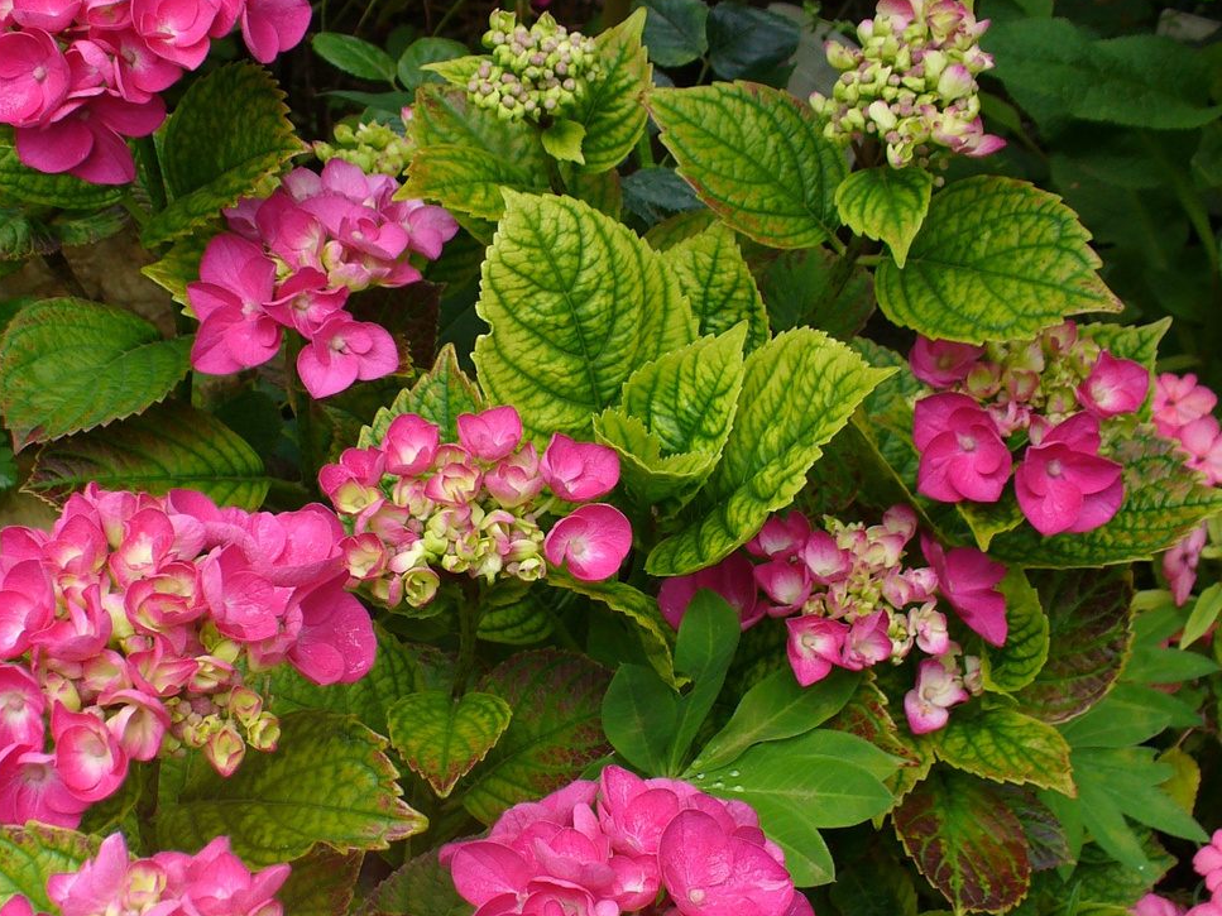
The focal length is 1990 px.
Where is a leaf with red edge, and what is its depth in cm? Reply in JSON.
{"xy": [966, 842], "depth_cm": 67.5}
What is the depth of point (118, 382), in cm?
68.0
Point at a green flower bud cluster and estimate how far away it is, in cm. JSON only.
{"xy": [531, 70], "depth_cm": 67.8}
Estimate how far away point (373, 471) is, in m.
0.58
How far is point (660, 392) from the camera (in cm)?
63.9
